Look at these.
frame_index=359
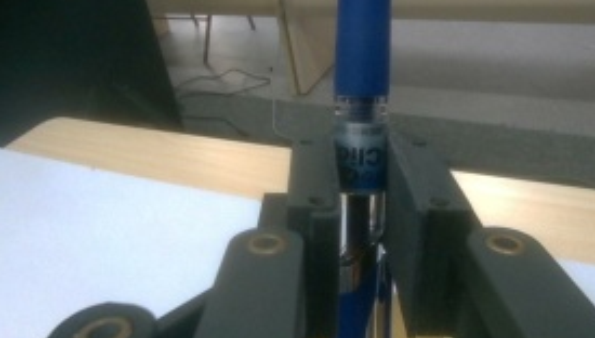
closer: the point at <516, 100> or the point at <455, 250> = The point at <455, 250>
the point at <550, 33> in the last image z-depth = 199.3cm
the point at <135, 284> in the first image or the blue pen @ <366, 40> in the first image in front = The blue pen @ <366, 40> in the first image
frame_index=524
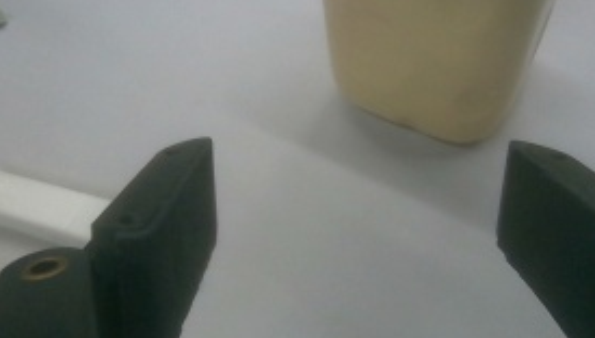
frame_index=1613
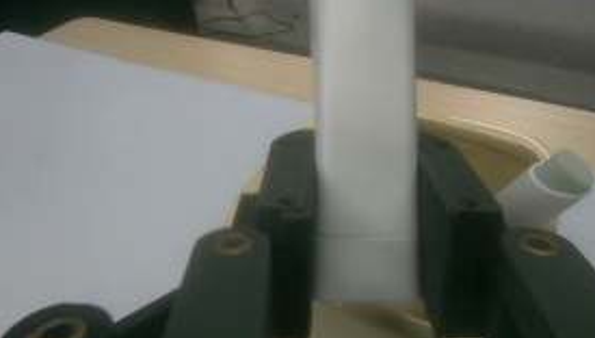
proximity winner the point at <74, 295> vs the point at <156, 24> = The point at <74, 295>
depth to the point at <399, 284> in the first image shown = 8.4cm
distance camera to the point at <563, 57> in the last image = 162.4cm
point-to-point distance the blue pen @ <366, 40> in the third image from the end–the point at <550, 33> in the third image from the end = 227.2cm
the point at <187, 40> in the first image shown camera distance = 255.9cm
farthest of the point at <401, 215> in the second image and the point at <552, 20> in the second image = The point at <552, 20> in the second image
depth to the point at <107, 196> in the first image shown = 44.0cm
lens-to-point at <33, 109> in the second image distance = 26.6cm
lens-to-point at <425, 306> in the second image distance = 17.7cm
